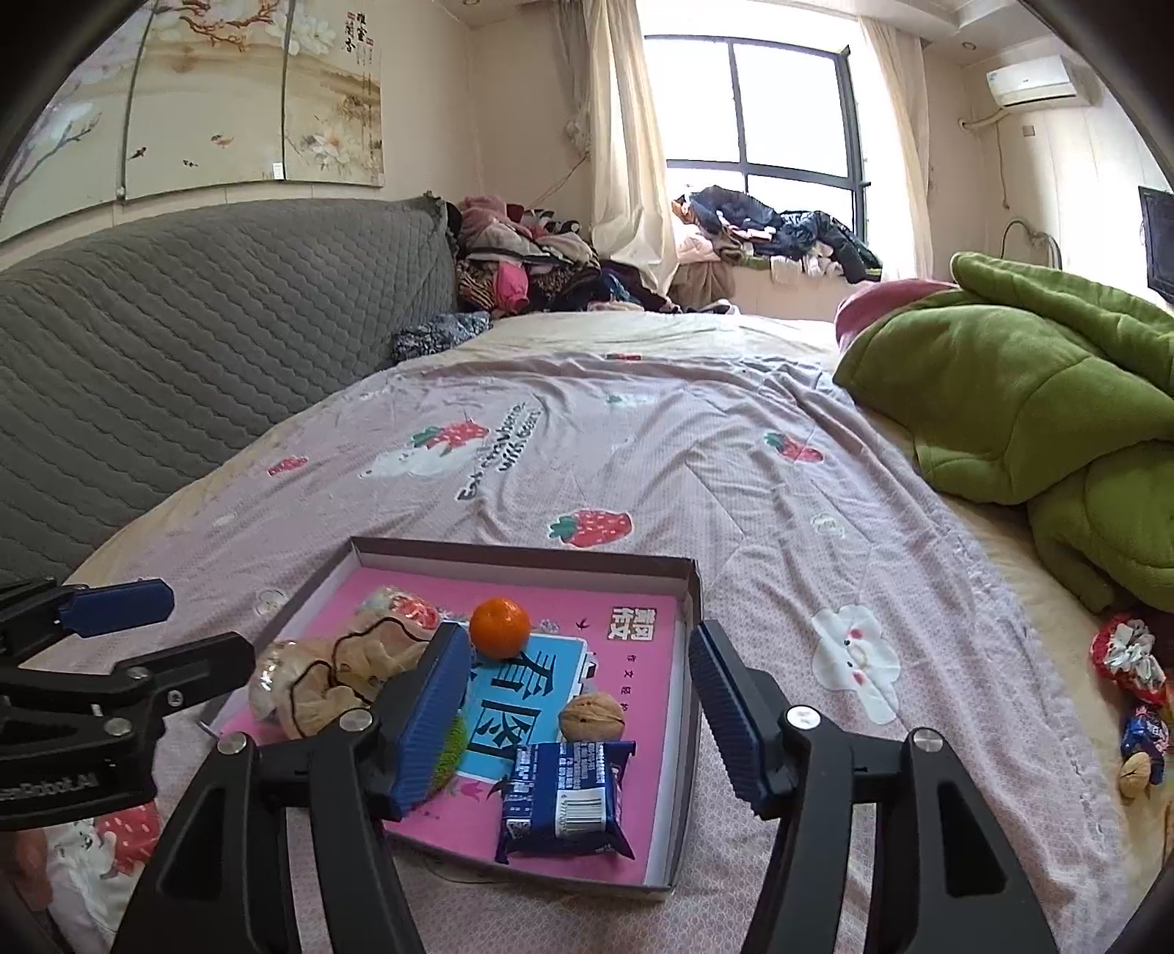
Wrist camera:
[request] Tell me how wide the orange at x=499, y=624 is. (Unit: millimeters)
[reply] 38 mm
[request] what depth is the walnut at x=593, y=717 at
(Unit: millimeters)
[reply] 210 mm
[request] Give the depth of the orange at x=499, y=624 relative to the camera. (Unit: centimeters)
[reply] 27.0 cm
